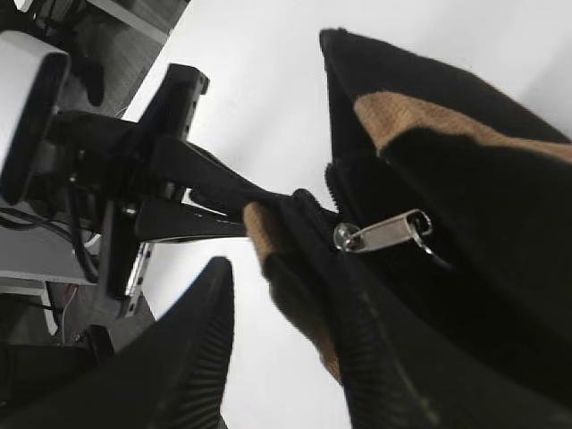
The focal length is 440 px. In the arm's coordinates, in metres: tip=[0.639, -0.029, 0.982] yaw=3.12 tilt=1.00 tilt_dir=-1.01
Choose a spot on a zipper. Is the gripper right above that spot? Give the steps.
Zipper: pixel (380, 234)
Going straight down, the gripper lands at: (321, 296)
Gap right in the picture ≈ 0.021 m
Gap up in the picture ≈ 0.016 m
Picture right, in the arm's axes = (cos(yaw), sin(yaw)) = (cos(3.12), sin(3.12)) = (-1.000, 0.022)
Picture up, in the arm's axes = (-sin(yaw), cos(yaw)) = (-0.022, -1.000)
Move = gap right × picture right + gap up × picture up = 0.021 × (-1.000, 0.022) + 0.016 × (-0.022, -1.000) = (-0.021, -0.016) m
New position = tip + move = (0.639, -0.029) + (-0.021, -0.016) = (0.618, -0.045) m
Length of the move = √((-0.021)² + (-0.016)²) = 0.026 m
Lined up (within 0.02 m)? 0.026 ≥ 0.02, so no
